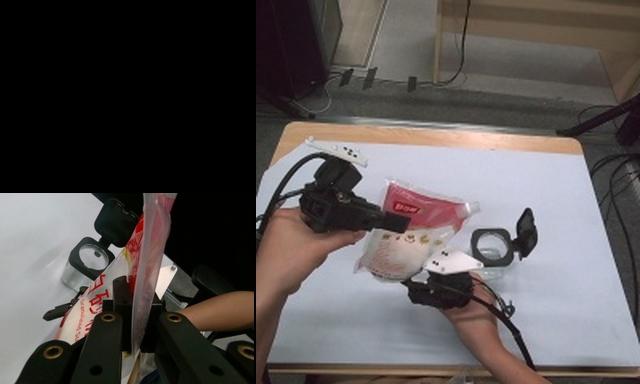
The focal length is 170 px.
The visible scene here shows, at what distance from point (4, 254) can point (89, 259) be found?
0.518ft

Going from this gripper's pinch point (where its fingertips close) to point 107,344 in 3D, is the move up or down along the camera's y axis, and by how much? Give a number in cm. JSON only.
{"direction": "down", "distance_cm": 1.8}

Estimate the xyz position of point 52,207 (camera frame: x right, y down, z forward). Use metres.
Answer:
(-0.185, -0.201, 0.414)

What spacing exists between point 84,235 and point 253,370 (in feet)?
1.413

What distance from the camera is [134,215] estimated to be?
11.45 inches

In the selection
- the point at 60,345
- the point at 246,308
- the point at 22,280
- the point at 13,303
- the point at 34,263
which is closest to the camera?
the point at 60,345

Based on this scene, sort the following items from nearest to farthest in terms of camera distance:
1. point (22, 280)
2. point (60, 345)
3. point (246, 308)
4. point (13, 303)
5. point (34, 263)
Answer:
point (60, 345) < point (13, 303) < point (22, 280) < point (34, 263) < point (246, 308)

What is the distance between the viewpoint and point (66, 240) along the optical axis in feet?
1.282

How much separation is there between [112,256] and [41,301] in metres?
0.157

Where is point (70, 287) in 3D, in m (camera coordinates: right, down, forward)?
(-0.114, -0.002, 0.336)

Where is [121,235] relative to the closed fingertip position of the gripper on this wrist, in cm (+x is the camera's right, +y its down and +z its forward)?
(-1.0, -9.8, 20.1)

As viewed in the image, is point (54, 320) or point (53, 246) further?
point (53, 246)

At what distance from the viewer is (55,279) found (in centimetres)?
33.5

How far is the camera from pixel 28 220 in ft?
1.187

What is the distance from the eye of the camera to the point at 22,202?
1.225 feet

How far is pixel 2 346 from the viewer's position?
0.794ft

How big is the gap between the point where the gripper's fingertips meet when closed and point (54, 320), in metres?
0.235

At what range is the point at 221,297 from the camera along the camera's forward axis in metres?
0.367

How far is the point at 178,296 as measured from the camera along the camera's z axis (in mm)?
1545

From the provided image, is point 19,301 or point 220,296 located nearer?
point 19,301

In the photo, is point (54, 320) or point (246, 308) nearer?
point (54, 320)

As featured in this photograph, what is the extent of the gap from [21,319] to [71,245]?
200mm

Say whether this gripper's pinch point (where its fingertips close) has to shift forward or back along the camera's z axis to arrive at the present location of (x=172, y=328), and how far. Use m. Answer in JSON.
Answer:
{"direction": "back", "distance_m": 0.043}

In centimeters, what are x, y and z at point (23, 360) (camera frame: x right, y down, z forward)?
(-15.8, 11.0, 24.9)

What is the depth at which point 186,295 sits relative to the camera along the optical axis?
64.06 inches

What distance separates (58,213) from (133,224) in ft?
0.753
